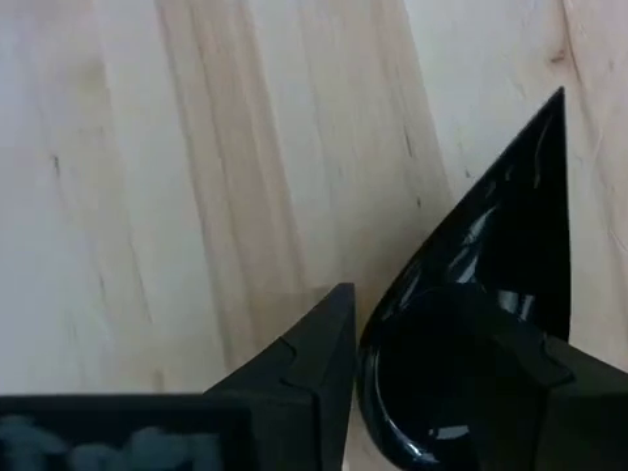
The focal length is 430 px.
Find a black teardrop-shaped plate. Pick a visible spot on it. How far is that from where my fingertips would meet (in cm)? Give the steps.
Where the fingertips would meet: pixel (409, 307), depth ≈ 10.9 cm
Black teardrop-shaped plate: pixel (496, 249), depth ≈ 10.8 cm
Forward = object depth - fingertip depth = 10.8 - 10.9 = -0.1 cm
Right of the fingertips ≈ 2.2 cm
Down from the fingertips ≈ -1.5 cm
Straight-line distance = sqrt(forward^2 + right^2 + down^2) = sqrt((-0.1)^2 + 2.2^2 + (-1.5)^2) = 2.7 cm
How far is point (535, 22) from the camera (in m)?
0.122
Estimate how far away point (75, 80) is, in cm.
11.9
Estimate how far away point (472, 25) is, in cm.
12.2
